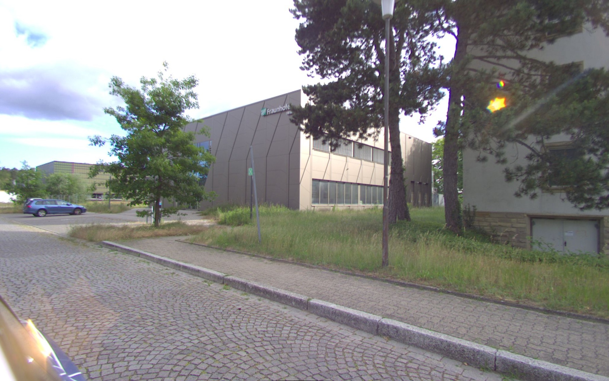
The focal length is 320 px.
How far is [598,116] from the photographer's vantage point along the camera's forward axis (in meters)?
7.96

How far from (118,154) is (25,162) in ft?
105

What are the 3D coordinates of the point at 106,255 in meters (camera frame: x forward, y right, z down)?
(8.74, -5.33, 1.77)

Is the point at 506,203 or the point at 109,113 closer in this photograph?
the point at 109,113

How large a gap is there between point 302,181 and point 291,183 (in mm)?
1041

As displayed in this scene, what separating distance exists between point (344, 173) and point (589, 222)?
1814 centimetres

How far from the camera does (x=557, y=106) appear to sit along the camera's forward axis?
7587 mm

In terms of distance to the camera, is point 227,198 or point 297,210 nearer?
point 297,210

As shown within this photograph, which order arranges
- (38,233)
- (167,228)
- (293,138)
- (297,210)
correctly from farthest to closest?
(293,138)
(297,210)
(38,233)
(167,228)

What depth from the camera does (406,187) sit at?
54.1 feet

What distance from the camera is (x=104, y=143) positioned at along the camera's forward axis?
505 inches

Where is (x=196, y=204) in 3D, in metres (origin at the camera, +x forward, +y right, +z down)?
(16.04, -5.22, 0.74)

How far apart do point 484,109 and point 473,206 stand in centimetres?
1018

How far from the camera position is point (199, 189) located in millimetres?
14664

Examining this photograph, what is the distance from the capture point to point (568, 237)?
1440cm

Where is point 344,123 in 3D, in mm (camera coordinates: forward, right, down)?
(10399, 1474, -2116)

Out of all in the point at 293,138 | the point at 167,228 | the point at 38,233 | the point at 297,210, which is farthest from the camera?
the point at 293,138

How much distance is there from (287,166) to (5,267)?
790 inches

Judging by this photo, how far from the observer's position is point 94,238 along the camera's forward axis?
38.4 feet

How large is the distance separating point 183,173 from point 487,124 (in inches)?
439

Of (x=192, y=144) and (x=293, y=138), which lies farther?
(x=293, y=138)

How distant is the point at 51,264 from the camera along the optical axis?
7.31 m

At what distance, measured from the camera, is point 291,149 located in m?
25.6
